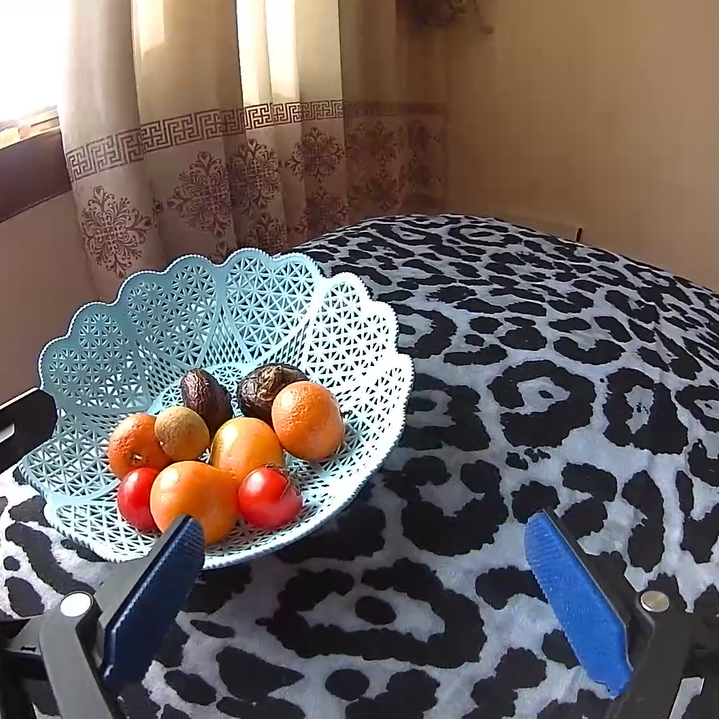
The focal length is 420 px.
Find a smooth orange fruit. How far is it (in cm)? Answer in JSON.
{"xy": [306, 417], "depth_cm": 19.4}
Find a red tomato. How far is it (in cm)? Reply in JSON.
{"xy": [268, 500], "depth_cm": 16.6}
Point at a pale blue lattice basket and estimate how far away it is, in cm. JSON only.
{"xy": [253, 309], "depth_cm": 28.1}
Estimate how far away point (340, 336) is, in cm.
25.9
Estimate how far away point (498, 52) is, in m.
1.095
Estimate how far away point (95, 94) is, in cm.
37.0
